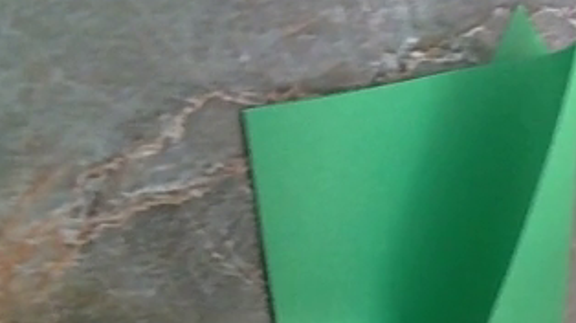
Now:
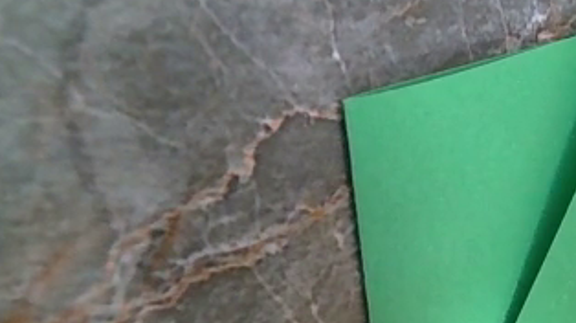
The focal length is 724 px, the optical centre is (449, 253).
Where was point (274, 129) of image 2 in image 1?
[197, 106]
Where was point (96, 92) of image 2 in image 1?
[71, 70]
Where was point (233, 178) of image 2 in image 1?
[167, 139]
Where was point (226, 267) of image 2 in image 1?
[161, 202]
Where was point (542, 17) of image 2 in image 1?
[414, 40]
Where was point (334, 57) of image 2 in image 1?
[243, 59]
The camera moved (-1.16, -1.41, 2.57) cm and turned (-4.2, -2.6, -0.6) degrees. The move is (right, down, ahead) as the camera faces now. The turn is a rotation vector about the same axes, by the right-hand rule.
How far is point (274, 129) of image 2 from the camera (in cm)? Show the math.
In image 1: (197, 106)
Lens distortion: small
With the camera's turn undone = (197, 106) rotated by (4.2, 2.6, 0.6) degrees = (231, 50)
Shift in y = 50 - 129 = -79 px
Pixels from centre = 50 - 253 = -203 px
Depth = (focal length · move down - pixels from centre · move ahead) / shift = (724 · (-1.41) - (-203) · 2.57) / (-79) = (-1020.84 - (-521.71)) / (-79) = -499.13 / (-79) = 6.3 cm
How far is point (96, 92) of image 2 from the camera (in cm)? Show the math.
In image 1: (71, 70)
Lens distortion: small
With the camera's turn undone = (71, 70) rotated by (4.2, 2.6, 0.6) degrees = (107, 13)
Shift in y = 13 - 92 = -79 px
Pixels from centre = 13 - 253 = -240 px
Depth = (focal length · move down - pixels from centre · move ahead) / shift = (724 · (-1.41) - (-240) · 2.57) / (-79) = (-1020.84 - (-616.8)) / (-79) = -404.04 / (-79) = 5.1 cm
